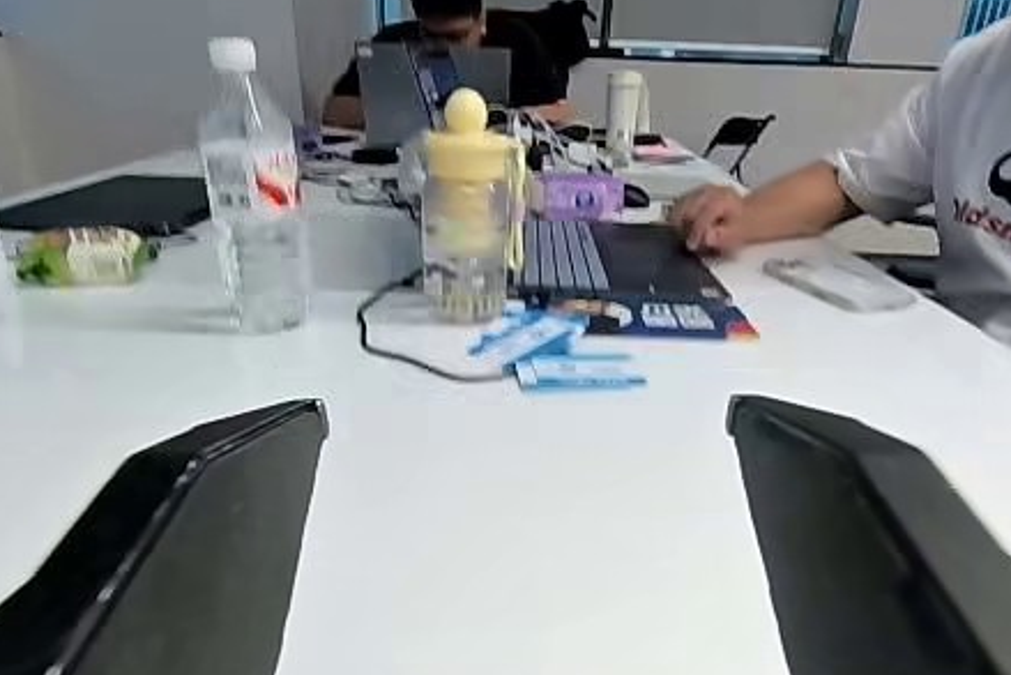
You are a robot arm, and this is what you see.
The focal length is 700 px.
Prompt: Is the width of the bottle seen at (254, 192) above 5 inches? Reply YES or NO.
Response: NO

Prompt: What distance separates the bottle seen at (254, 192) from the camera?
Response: The camera is 56.1 centimetres from the bottle seen at (254, 192).

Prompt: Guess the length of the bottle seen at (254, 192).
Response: It's about 23.2 centimetres long.

